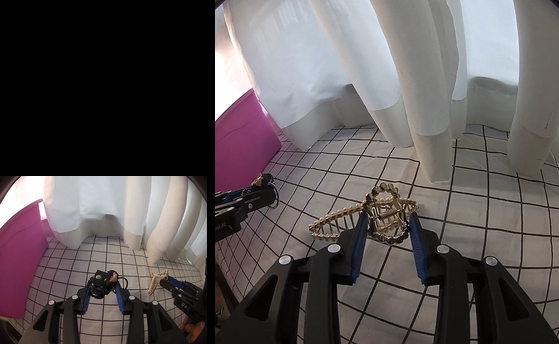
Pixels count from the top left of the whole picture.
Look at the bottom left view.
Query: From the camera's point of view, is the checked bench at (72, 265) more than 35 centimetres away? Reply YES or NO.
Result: NO.
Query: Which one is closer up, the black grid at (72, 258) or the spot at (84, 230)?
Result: The black grid at (72, 258).
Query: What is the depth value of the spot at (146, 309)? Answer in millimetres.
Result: 62 millimetres.
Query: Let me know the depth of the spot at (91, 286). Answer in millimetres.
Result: 108 millimetres.
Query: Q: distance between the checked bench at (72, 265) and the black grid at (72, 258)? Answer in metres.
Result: 0.023 metres.
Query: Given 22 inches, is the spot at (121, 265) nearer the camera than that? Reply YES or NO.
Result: YES.
